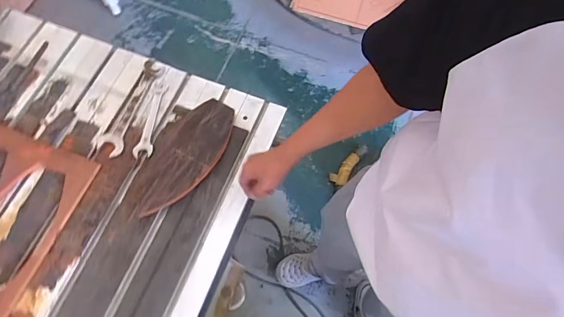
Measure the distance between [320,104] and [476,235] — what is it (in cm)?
144.2

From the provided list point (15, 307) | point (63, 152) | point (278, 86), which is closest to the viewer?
point (15, 307)

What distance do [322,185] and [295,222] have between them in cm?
19.6

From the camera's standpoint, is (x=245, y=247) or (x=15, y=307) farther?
(x=245, y=247)

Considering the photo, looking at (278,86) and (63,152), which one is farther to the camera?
(278,86)

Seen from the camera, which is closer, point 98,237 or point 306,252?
point 98,237

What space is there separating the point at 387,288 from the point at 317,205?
1.070 metres

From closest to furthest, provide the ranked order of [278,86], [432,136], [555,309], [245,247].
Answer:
[555,309], [432,136], [245,247], [278,86]

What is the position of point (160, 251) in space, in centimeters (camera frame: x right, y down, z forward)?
(-23.7, 18.2, 71.5)

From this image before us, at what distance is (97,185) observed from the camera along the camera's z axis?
2.503ft

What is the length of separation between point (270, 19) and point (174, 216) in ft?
4.627

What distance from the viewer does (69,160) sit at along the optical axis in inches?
30.23

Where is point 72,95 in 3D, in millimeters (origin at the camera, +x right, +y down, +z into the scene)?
(-486, -146, 849)

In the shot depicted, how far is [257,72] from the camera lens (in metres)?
1.753

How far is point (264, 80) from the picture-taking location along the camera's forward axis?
174.2 centimetres

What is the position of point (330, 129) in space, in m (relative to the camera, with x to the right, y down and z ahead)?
(0.076, -0.045, 0.572)

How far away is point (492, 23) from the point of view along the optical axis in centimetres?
31.8

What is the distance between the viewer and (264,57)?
1.780 meters

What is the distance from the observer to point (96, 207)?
75.0cm

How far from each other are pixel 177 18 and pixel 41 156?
4.252 ft

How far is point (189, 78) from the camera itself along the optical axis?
0.885 meters

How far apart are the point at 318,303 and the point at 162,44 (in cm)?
139.8

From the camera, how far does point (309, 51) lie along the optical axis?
1.789m
